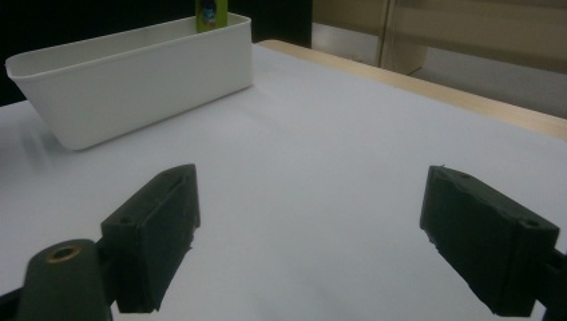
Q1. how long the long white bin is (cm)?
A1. 25.8 cm.

